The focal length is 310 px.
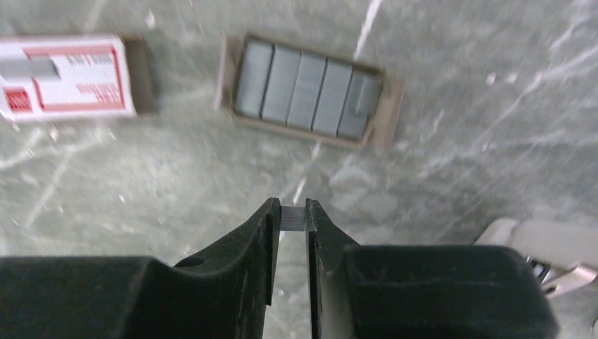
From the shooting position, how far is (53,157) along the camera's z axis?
0.553 ft

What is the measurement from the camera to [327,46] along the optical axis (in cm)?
15.2

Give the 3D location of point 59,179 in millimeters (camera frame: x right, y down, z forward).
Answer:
(-139, 6, 172)

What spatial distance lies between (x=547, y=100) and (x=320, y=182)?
4.99 inches

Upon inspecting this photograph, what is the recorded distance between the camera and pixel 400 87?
0.156 m

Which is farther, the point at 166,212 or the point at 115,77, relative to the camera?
the point at 166,212

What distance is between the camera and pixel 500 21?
0.488ft

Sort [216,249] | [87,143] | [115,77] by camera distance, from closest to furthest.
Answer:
1. [216,249]
2. [115,77]
3. [87,143]

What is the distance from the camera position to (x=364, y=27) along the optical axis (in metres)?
0.150

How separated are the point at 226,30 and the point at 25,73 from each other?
9.5cm

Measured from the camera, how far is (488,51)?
0.152 metres

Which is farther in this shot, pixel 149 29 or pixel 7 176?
pixel 7 176

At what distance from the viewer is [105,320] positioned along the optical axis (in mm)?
30

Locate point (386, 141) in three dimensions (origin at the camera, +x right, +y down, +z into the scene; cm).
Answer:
(4.4, -1.4, 16.4)

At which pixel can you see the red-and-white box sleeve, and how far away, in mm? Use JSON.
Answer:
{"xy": [66, 77], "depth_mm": 141}

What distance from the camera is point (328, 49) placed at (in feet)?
0.501

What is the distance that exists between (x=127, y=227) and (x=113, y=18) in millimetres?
113

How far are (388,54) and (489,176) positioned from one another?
8.8 centimetres
